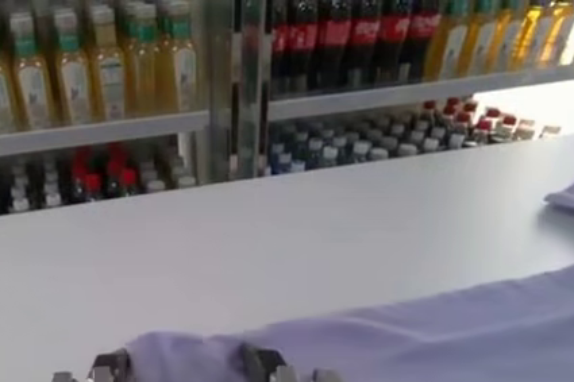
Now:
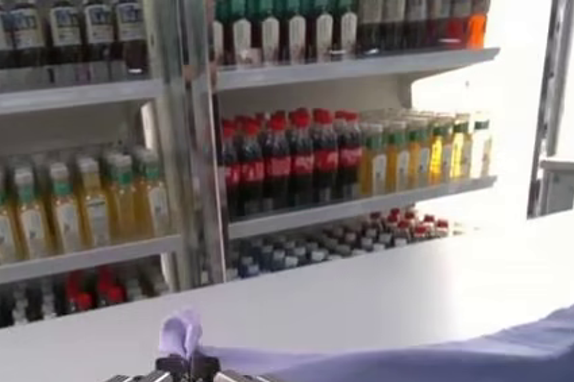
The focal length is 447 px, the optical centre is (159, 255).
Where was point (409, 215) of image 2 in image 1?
[470, 107]
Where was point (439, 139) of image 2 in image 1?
[537, 10]
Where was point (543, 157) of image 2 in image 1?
out of view
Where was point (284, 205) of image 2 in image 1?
[332, 84]
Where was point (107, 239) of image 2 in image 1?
[121, 111]
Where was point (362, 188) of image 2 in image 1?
[428, 68]
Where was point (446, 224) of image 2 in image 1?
[513, 121]
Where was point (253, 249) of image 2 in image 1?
[285, 135]
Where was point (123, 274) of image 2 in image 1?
[137, 154]
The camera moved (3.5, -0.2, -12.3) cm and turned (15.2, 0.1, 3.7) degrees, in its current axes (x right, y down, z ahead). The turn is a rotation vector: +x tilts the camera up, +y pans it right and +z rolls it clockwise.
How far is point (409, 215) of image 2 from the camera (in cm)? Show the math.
Same point in image 1: (470, 107)
Lens distortion: small
Without the rotation = (470, 107) rotated by (-15.2, -0.1, -3.7) degrees = (446, 212)
Disparity in x = 446 - 409 = 37 px
Pixels from centre = 446 - 159 = 287 px
Depth = (focal length * move right - pixels from centre * move ahead) / disparity = (447 * 3.5 - 287 * (-12.3)) / 37 = (1564.5 - (-3530.1)) / 37 = 5094.6 / 37 = 137.7 cm
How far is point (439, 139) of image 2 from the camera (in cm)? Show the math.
Same point in image 1: (537, 10)
Lens distortion: small
Without the rotation = (537, 10) rotated by (-15.2, -0.1, -3.7) degrees = (485, 127)
Disparity in x = 485 - 439 = 46 px
Pixels from centre = 485 - 159 = 326 px
Depth = (focal length * move right - pixels from centre * move ahead) / disparity = (447 * 3.5 - 326 * (-12.3)) / 46 = (1564.5 - (-4009.8)) / 46 = 5574.3 / 46 = 121.2 cm
